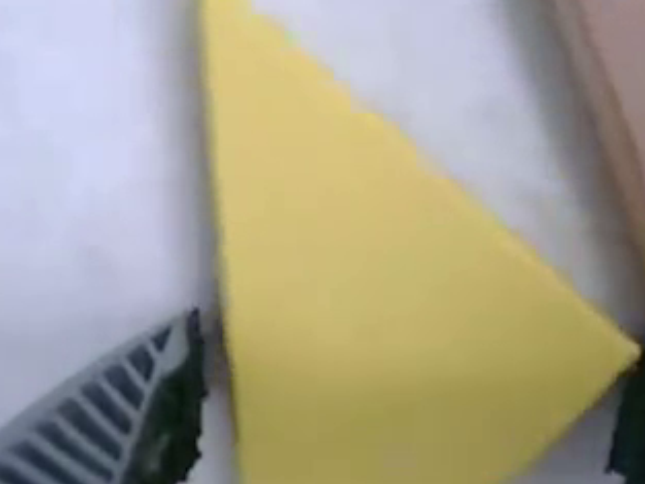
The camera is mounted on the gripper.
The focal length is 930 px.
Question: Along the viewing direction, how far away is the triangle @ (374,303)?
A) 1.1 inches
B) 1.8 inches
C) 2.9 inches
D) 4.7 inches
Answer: D

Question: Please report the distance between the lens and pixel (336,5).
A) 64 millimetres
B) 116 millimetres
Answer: B

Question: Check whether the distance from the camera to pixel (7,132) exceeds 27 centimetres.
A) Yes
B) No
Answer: B

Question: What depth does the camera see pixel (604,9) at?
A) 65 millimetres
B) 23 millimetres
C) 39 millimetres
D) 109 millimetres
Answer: D

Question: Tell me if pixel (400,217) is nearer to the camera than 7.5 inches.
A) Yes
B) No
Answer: A

